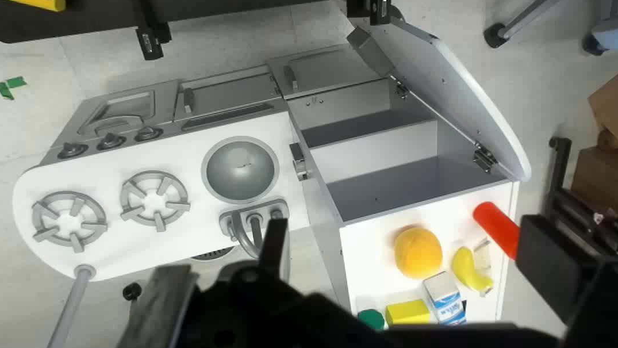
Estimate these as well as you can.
> From where this photo was taken, how far away is pixel (191, 165)? Use m.
About 0.902 m from the camera.
> Could you estimate how far pixel (245, 171) is from the camera? Use m.
Estimated at 0.941 m.
> What distance separates pixel (134, 71) from pixel (91, 211)? Use m.
Estimated: 0.468 m.
> Estimate how far from the lens pixel (91, 211) is. Use m.
Estimated at 0.901 m.
> Which of pixel (169, 125) and pixel (315, 35) is at the front, depth-wise?
Looks like pixel (169, 125).
> How far do you reckon pixel (245, 171) is from pixel (191, 165)? Use m.
0.115 m or so.
> Roughly how far is pixel (315, 35) from pixel (69, 42) in the actual scene? Use m.
roughly 0.650 m
